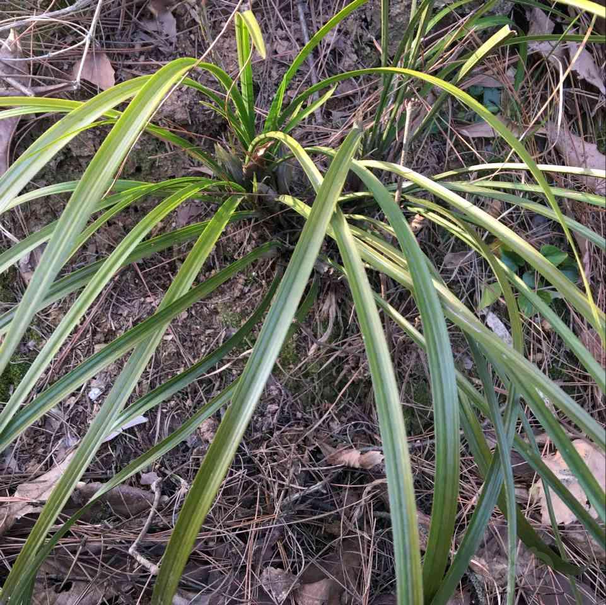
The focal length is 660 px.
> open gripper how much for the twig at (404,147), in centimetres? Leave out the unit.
0.4
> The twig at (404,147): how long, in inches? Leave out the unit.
3.5
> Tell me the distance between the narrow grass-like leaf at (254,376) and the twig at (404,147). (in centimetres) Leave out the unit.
26.3
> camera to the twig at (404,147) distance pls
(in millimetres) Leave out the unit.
577
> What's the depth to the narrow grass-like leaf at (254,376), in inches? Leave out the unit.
17.0
